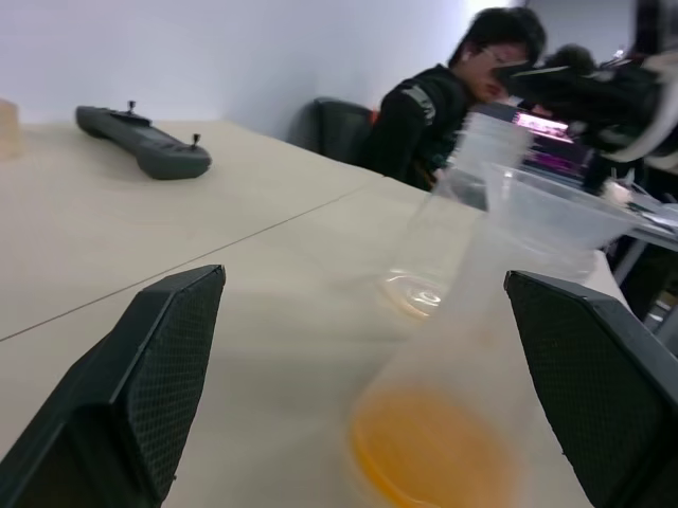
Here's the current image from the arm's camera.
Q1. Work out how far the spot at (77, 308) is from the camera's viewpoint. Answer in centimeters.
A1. Approx. 27cm

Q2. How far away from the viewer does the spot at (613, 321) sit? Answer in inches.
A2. Approx. 3in

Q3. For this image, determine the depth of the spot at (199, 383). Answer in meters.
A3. Approx. 0.08m

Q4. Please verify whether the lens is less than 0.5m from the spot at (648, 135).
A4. Yes

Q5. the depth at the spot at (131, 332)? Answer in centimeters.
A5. Approx. 6cm

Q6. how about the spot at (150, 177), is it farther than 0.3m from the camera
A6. Yes

